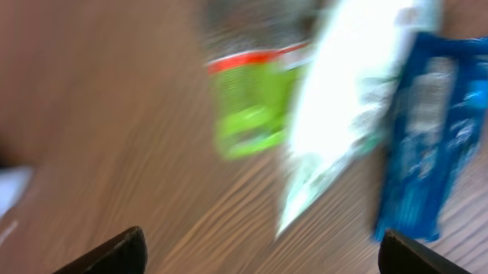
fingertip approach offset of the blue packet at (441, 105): 11.8 cm
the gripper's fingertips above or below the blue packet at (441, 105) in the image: Below
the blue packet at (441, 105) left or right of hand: Right
